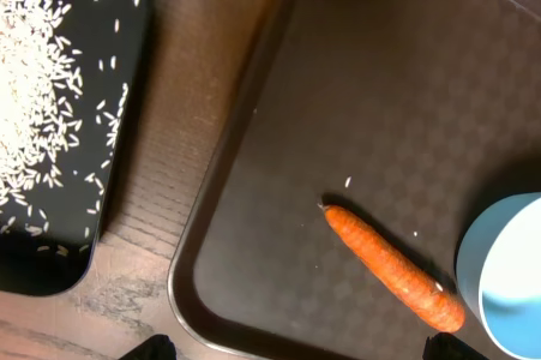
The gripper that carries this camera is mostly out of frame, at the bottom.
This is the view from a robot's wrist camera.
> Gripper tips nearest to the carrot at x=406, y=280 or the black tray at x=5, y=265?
The carrot
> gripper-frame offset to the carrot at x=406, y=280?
Right 7.2 cm, down 7.9 cm, forward 14.3 cm
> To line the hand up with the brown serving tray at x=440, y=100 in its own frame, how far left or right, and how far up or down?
Right 9.6 cm, up 2.8 cm
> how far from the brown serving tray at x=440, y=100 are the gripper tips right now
Around 22.2 cm
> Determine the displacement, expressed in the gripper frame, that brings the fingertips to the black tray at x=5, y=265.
Left 16.7 cm, down 5.0 cm, forward 11.4 cm
